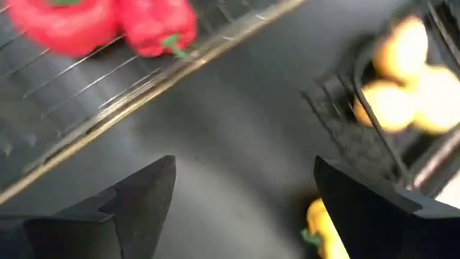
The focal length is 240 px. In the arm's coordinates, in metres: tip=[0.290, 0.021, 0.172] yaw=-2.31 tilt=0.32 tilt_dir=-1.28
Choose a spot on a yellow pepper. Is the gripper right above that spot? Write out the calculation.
Yellow pepper: pixel (320, 234)
Spot straight below the gripper: (212, 132)
Error right in the image ≈ 0.128 m
Error up in the image ≈ -0.124 m
Image right, in the arm's axes = (cos(yaw), sin(yaw)) = (cos(-2.31), sin(-2.31)) = (-0.674, -0.739)
Image up, in the arm's axes = (-sin(yaw), cos(yaw)) = (0.739, -0.674)
Move = error right × image right + error up × image up = 0.128 × (-0.674, -0.739) + (-0.124) × (0.739, -0.674) = (-0.178, -0.011) m
New position = tip + move = (0.290, 0.021) + (-0.178, -0.011) = (0.112, 0.010) m
Distance to move = √((-0.178)² + (-0.011)²) = 0.178 m
Lined up (within 0.02 m)? 0.178 ≥ 0.02, so no
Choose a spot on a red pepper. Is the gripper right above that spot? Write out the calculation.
Red pepper: pixel (70, 25)
Spot straight below the gripper: (212, 132)
Error right in the image ≈ -0.118 m
Error up in the image ≈ 0.093 m
Image right, in the arm's axes = (cos(yaw), sin(yaw)) = (cos(-2.31), sin(-2.31)) = (-0.674, -0.739)
Image up, in the arm's axes = (-sin(yaw), cos(yaw)) = (0.739, -0.674)
Move = error right × image right + error up × image up = -0.118 × (-0.674, -0.739) + 0.093 × (0.739, -0.674) = (0.148, 0.025) m
New position = tip + move = (0.290, 0.021) + (0.148, 0.025) = (0.438, 0.046) m
Distance to move = √(0.148² + 0.025²) = 0.150 m
Lined up (within 0.02 m)? 0.150 ≥ 0.02, so no
